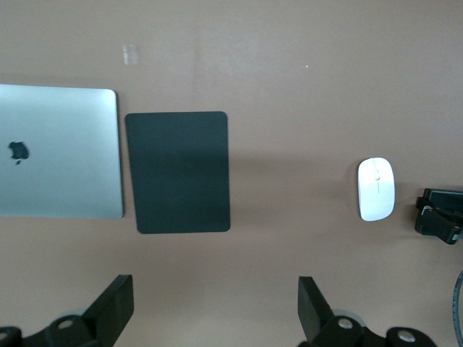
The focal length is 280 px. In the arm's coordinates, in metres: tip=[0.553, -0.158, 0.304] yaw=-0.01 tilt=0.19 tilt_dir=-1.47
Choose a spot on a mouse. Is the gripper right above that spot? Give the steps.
Mouse: pixel (377, 191)
Going straight down, the gripper lands at: (223, 162)
Offset right in the picture ≈ 0.255 m
Offset up in the picture ≈ -0.051 m
Picture right, in the arm's axes = (cos(yaw), sin(yaw)) = (cos(-0.01), sin(-0.01)) = (1.000, -0.010)
Picture up, in the arm's axes = (-sin(yaw), cos(yaw)) = (0.010, 1.000)
Move = offset right * picture right + offset up * picture up = 0.255 * (1.000, -0.010) + (-0.051) * (0.010, 1.000) = (0.254, -0.054) m
Target = tip + move = (0.553, -0.158) + (0.254, -0.054) = (0.807, -0.212) m
Distance to move = sqrt(0.254^2 + (-0.054)^2) = 0.260 m
Lined up (within 0.02 m)? 0.260 >= 0.02, so no
